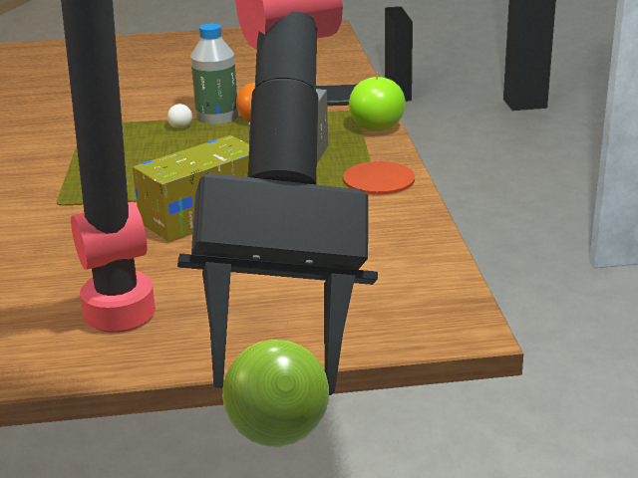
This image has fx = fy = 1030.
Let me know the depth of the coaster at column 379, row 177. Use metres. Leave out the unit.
1.29

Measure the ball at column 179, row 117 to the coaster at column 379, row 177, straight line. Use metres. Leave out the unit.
0.32

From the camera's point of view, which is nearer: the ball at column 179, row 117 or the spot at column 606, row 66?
ball at column 179, row 117

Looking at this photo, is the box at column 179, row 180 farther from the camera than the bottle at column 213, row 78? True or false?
False

